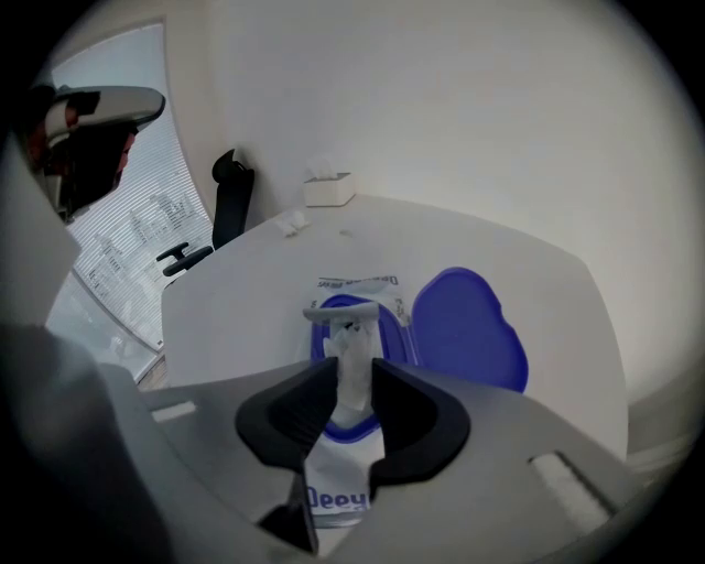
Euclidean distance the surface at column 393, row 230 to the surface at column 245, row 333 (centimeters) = 29.4
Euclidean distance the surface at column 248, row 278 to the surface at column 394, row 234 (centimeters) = 26.8
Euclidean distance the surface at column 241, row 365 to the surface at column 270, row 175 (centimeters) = 82.8
